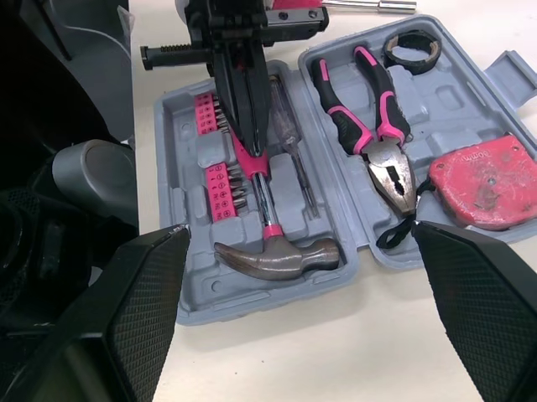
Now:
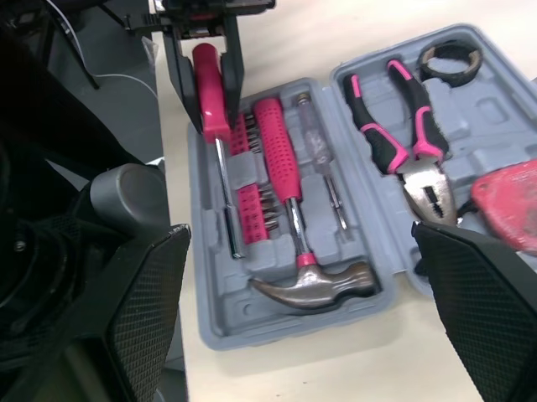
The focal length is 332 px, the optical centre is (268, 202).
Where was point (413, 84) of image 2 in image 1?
[378, 69]
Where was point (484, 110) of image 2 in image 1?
[442, 97]
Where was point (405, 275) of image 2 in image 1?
[369, 249]
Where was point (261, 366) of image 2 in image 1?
[229, 340]
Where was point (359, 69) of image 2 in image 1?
[327, 54]
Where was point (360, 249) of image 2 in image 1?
[326, 225]
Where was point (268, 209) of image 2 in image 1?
[237, 188]
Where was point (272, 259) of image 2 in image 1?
[240, 235]
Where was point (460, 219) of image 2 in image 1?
[419, 197]
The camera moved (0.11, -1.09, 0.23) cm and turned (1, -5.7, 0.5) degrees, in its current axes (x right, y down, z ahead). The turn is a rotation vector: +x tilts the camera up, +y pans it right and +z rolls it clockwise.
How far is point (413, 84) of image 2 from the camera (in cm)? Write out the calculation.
Same point in image 1: (378, 69)
Lens distortion: small
Without the rotation = (378, 69) rotated by (-1, 5.7, -0.5) degrees = (414, 70)
Parallax in y = 70 - 84 = -14 px
Pixels from centre = 70 - 202 = -132 px
Depth = (focal length * move down - pixels from centre * move ahead) / parallax = (332 * (-1.09) - (-132) * 0.23) / (-14) = (-361.88 - (-30.36)) / (-14) = -331.52 / (-14) = 23.7 cm
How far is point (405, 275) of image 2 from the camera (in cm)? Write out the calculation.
Same point in image 1: (369, 249)
Lens distortion: small
Without the rotation = (369, 249) rotated by (-1, 5.7, -0.5) degrees = (407, 256)
Parallax in y = 256 - 275 = -19 px
Pixels from centre = 256 - 202 = 54 px
Depth = (focal length * move down - pixels from centre * move ahead) / parallax = (332 * (-1.09) - 54 * 0.23) / (-19) = (-361.88 - 12.42) / (-19) = -374.3 / (-19) = 19.7 cm
